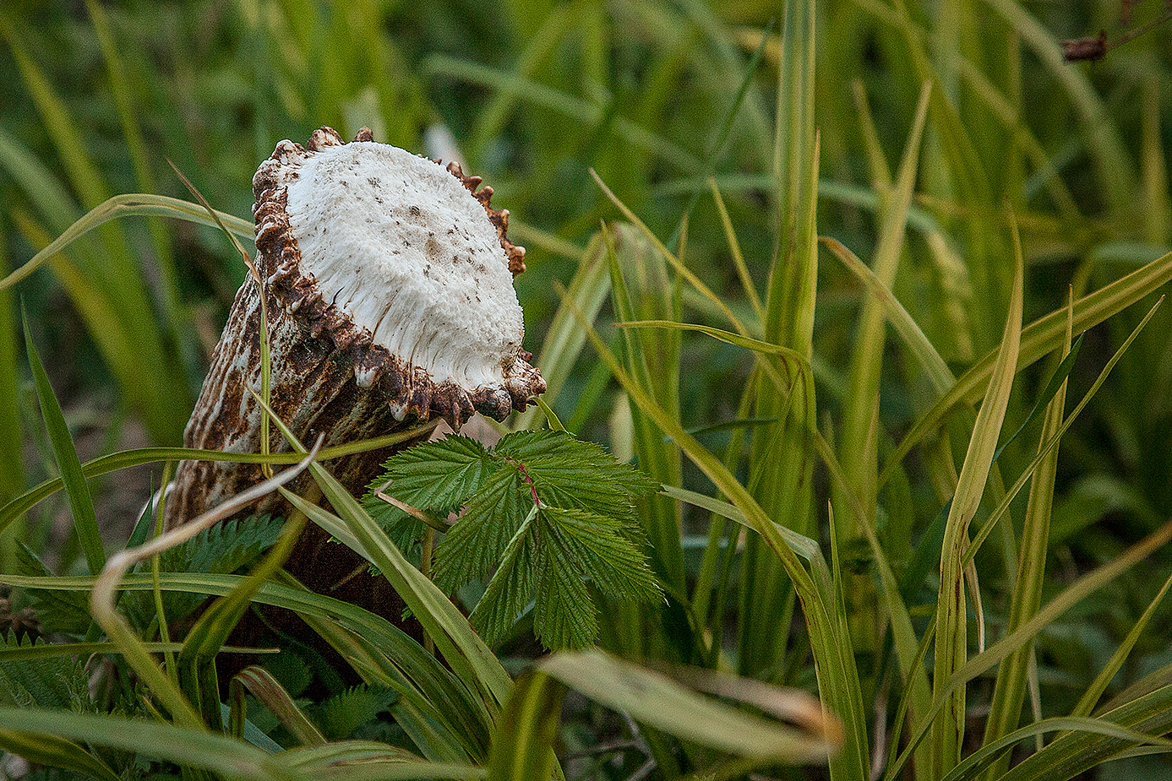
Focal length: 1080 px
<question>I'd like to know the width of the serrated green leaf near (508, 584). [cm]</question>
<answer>1.9cm</answer>
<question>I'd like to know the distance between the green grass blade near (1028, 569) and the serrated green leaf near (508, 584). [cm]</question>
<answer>11.4cm</answer>
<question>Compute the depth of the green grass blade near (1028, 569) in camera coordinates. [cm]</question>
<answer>23.0cm</answer>
